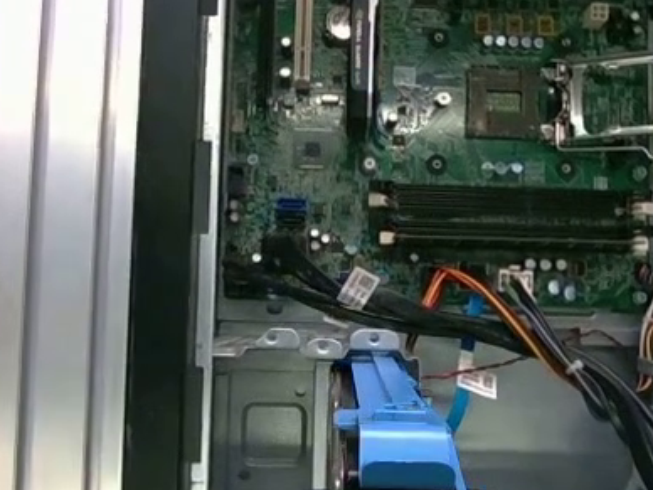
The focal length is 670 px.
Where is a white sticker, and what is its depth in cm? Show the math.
Position in the image: (361, 282)
Edge pixels: (345, 307), (368, 273)
Span in the image = √((368 - 345)² + (307 - 273)²) = 41 px
Actual span ≈ 2.0 cm
Distance = focal length · actual span / span in the image = 670 · 2.0 / 41 = 32.7 cm
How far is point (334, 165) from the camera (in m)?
0.38
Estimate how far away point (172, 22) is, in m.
0.22
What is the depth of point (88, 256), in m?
0.39
